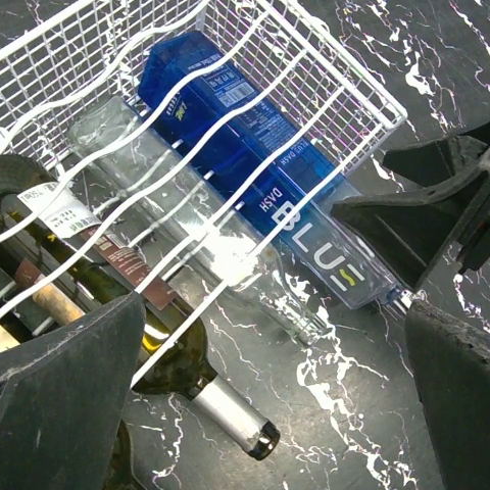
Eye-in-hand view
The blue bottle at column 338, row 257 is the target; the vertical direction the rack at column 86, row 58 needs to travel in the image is down.
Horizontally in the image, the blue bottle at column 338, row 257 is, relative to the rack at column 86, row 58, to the right.
